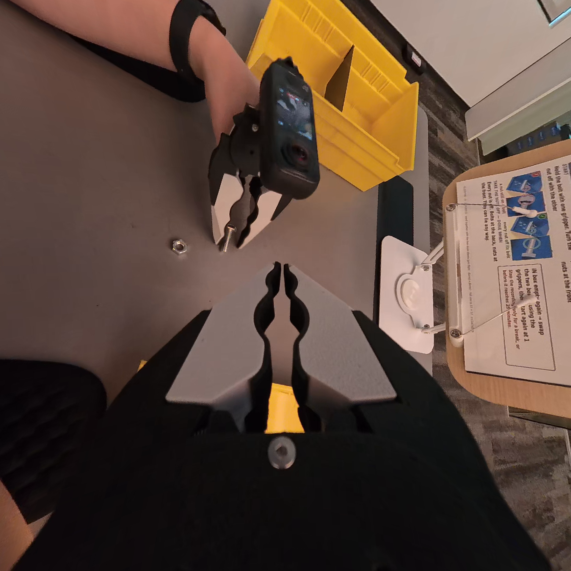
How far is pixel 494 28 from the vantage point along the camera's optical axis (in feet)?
6.852

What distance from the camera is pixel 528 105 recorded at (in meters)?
2.260

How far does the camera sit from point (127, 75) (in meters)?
0.305

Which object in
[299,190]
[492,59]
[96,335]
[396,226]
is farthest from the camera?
[492,59]

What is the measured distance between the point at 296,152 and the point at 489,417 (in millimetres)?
2612

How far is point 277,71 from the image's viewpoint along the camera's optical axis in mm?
188

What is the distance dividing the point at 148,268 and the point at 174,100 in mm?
240

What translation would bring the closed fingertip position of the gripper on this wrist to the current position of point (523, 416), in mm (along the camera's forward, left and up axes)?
(1782, -1922, -1069)

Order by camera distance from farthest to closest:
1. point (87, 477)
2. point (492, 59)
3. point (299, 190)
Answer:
point (492, 59)
point (299, 190)
point (87, 477)

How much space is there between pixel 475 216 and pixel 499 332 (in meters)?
0.168

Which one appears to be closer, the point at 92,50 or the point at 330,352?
the point at 330,352

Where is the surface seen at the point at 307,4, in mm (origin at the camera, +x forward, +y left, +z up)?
(384, -35, 450)

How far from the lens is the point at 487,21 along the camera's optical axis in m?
2.052

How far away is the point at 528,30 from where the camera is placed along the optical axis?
207.4 cm

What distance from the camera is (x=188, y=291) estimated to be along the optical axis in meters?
0.298

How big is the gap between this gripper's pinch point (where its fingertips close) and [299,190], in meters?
0.066

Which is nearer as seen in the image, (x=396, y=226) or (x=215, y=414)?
(x=215, y=414)

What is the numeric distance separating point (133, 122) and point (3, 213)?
172 millimetres

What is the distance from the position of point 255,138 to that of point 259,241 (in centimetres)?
15.3

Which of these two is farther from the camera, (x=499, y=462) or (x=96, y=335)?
(x=499, y=462)

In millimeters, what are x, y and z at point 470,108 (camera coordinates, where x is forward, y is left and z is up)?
(2734, -2113, 2018)

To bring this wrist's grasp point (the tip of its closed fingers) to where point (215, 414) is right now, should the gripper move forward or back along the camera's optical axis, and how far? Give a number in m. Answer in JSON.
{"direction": "back", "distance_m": 0.093}

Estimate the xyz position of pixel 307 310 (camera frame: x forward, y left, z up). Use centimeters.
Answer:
(9.5, -0.9, -1.0)

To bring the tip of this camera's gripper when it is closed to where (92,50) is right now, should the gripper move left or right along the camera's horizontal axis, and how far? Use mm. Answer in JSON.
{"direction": "left", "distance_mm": 232}

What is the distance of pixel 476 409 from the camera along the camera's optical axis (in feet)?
5.977

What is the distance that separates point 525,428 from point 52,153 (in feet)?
11.058

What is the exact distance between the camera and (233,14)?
0.404 m
